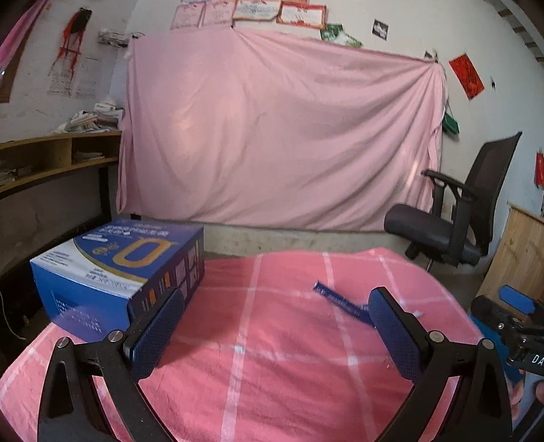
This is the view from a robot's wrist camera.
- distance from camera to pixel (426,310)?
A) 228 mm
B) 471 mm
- A
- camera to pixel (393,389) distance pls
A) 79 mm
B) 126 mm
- B
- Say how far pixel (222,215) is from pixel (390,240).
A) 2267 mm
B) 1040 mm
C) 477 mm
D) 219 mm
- B
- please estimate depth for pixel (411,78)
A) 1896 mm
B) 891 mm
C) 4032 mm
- B
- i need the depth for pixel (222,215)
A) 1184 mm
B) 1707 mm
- A
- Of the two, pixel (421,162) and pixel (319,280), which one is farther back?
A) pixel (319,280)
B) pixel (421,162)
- B
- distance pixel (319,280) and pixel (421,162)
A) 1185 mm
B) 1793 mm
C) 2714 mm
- A
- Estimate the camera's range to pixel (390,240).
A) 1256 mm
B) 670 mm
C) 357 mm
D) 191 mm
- A
